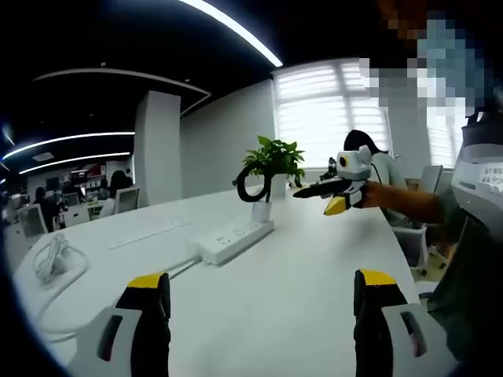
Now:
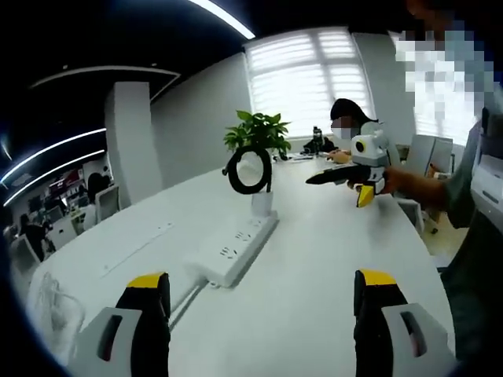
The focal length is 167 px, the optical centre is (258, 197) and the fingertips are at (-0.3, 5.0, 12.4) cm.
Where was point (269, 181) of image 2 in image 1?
[269, 192]
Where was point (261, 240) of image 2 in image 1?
[254, 239]
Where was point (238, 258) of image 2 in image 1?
[230, 245]
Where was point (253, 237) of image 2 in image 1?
[247, 234]
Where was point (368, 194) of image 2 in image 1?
[338, 204]
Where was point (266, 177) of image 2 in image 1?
[266, 188]
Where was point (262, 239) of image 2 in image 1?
[256, 239]
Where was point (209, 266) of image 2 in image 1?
[206, 245]
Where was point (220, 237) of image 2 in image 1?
[219, 230]
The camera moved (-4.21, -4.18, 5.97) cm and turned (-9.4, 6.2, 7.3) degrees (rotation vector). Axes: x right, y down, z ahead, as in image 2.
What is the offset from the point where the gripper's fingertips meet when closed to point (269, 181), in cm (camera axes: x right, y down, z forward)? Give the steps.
Same point in image 1: (269, 192)
Lens distortion: small
Corrected for the turn = (269, 192) rotated by (9.4, -6.2, -7.3) degrees = (248, 164)
Shift in x = 248 - 269 = -21 px
Pixels from centre = 248 - 258 = -10 px
Depth = (focal length * move right - pixels from centre * move ahead) / shift = (167 * (-4.21) - (-10) * 5.97) / (-21) = (-703.07 - (-59.7)) / (-21) = -643.37 / (-21) = 30.6 cm
Right of the camera = (x - centre x) * depth / focal length = (269 - 258) * 30.6 / 167 = 2.0 cm
Down from the camera = (y - centre y) * depth / focal length = (181 - 197) * 30.6 / 167 = -2.9 cm
Offset = (right, down, depth) - fingertips = (2.0, -2.9, 30.6) - (-0.3, 5.0, 12.4) = (2.3, -7.9, 18.2) cm
Would closing now pinch that exact spot? no
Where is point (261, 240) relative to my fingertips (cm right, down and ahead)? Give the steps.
Same point in image 1: (254, 239)
Lens distortion: small
Corrected for the turn = (254, 239) rotated by (9.4, -6.2, -7.3) degrees = (240, 212)
Shift in y = 212 - 240 = -28 px
Pixels from centre = 212 - 197 = 15 px
Depth = (focal length * move down - pixels from centre * move ahead) / shift = (167 * (-4.18) - 15 * 5.97) / (-28) = (-698.06 - 89.55) / (-28) = -787.61 / (-28) = 28.1 cm
Right of the camera: about 0.5 cm
Down from the camera: about 7.4 cm
Offset = (right, down, depth) - fingertips = (0.5, 7.4, 28.1) - (-0.3, 5.0, 12.4) = (0.8, 2.4, 15.7) cm
Would closing now pinch that exact spot? no
